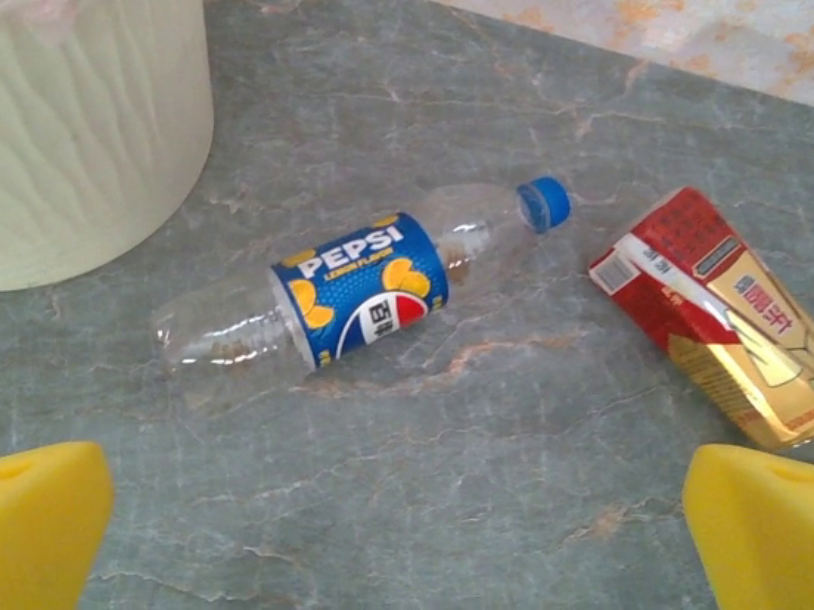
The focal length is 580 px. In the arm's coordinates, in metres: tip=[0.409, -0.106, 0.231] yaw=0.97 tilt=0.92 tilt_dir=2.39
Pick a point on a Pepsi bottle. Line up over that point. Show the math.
Pepsi bottle: pixel (360, 289)
Where the gripper would land: (320, 517)
Offset right in the image ≈ 0.012 m
Offset up in the image ≈ 0.098 m
Image right, in the arm's axes = (cos(yaw), sin(yaw)) = (cos(0.97), sin(0.97)) = (0.565, 0.825)
Image up, in the arm's axes = (-sin(yaw), cos(yaw)) = (-0.825, 0.565)
Move = offset right * image right + offset up * image up = 0.012 * (0.565, 0.825) + 0.098 * (-0.825, 0.565) = (-0.074, 0.065) m
Target = tip + move = (0.409, -0.106) + (-0.074, 0.065) = (0.335, -0.041) m
Distance to move = sqrt((-0.074)^2 + 0.065^2) = 0.098 m
Lined up before the move (within 0.02 m)? 0.098 >= 0.02, so no
